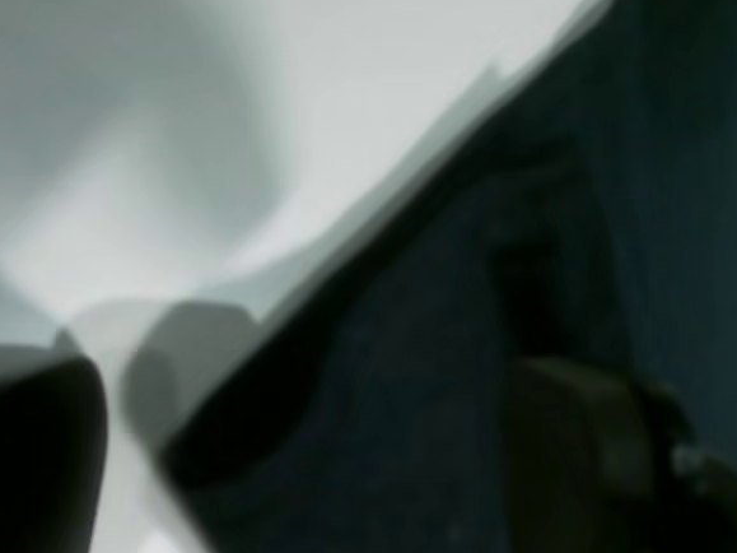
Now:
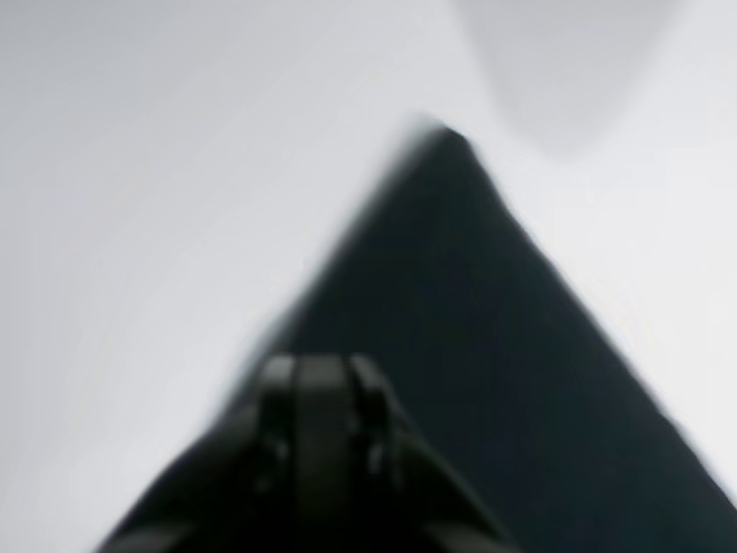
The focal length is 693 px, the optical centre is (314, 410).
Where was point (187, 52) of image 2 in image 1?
out of view
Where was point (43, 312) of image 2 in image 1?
out of view
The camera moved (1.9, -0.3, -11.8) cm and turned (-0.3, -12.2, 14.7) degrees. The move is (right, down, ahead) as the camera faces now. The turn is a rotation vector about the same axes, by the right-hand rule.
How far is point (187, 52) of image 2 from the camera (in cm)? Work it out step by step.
In image 1: out of view, so can't triangulate
Depth ≈ 24.5 cm
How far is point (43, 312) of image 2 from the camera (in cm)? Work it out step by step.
In image 1: out of view, so can't triangulate
Depth ≈ 21.7 cm
